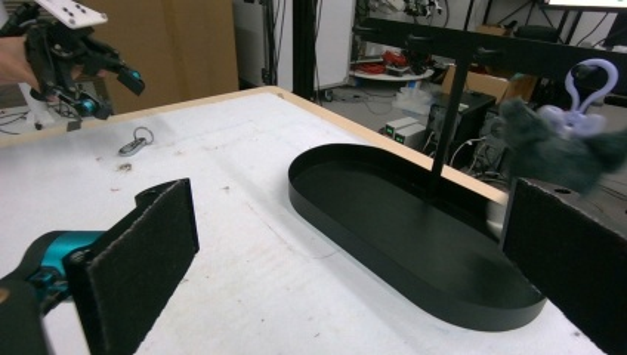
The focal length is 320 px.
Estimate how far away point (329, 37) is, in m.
2.526
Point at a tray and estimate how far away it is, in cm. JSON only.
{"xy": [420, 240], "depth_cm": 33.4}
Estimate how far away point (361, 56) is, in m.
3.022
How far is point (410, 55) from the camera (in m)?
3.043
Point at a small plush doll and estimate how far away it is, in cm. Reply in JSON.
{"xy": [562, 160], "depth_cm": 23.7}
